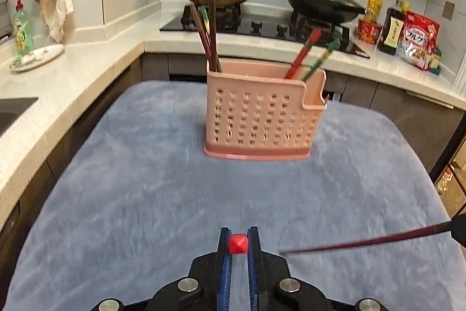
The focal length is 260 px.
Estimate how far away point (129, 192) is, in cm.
34.6
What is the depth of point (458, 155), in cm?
96.7
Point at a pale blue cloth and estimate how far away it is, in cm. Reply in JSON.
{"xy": [141, 202], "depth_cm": 33.7}
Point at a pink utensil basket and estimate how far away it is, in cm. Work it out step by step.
Position in the image: (260, 115)
Edge pixels: (206, 108), (323, 112)
Span in pixels = sqrt((323 - 206)^2 + (112 - 108)^2) = 117 px
True span ≈ 17.8 cm
Depth = focal length * true span / span in pixels = 260 * 17.8 / 117 = 39.6 cm
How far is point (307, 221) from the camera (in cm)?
34.7
